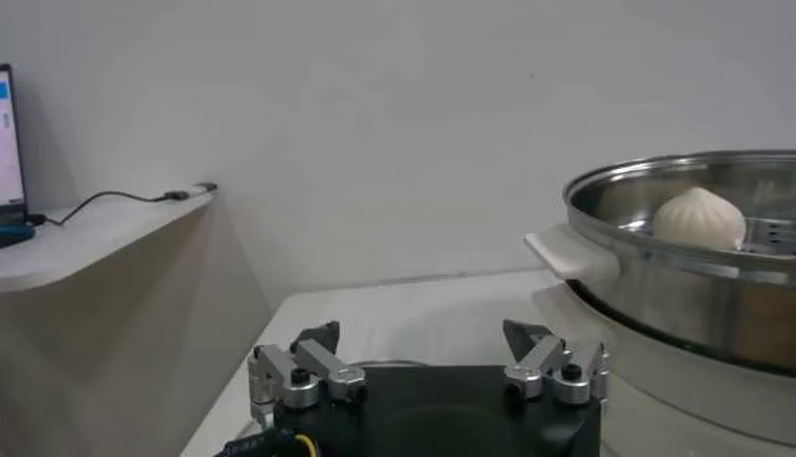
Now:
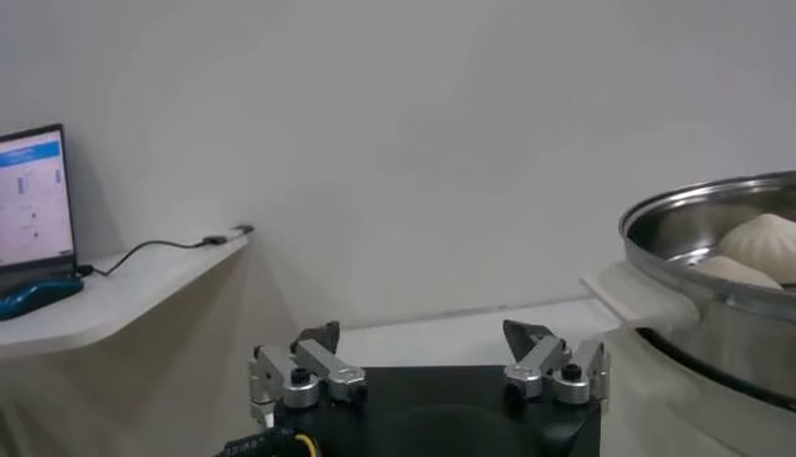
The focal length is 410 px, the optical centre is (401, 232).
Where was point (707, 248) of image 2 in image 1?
[643, 221]
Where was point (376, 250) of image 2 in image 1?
[340, 213]
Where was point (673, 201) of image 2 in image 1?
[614, 175]
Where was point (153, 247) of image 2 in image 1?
[110, 198]
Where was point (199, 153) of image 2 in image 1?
[162, 105]
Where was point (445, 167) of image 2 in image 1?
[412, 134]
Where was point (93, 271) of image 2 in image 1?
[46, 220]
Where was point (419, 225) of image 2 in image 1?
[384, 191]
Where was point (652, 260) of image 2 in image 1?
[585, 220]
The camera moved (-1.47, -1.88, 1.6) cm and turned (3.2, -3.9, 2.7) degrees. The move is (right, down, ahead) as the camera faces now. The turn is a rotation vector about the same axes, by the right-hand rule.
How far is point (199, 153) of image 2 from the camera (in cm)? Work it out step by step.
Match in image 1: (162, 105)
Lens distortion: small
Without the rotation = (162, 105) rotated by (-3.2, 3.9, -2.7) degrees = (196, 144)
Parallax in y = 144 − 153 = -9 px, too small to triangulate
Estimated depth ≈ 70.7 cm
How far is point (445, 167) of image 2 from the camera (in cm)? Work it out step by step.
Match in image 1: (412, 134)
Lens distortion: small
Without the rotation = (412, 134) rotated by (-3.2, 3.9, -2.7) degrees = (436, 157)
Parallax in y = 157 − 167 = -10 px
Pixels from centre = 157 − 232 = -75 px
Depth = (focal length × move down − pixels from centre × move ahead) / parallax = (410 × (-1.88) − (-75) × 1.6) / (-10) = (-770.8 − (-120)) / (-10) = -650.8 / (-10) = 65.1 cm
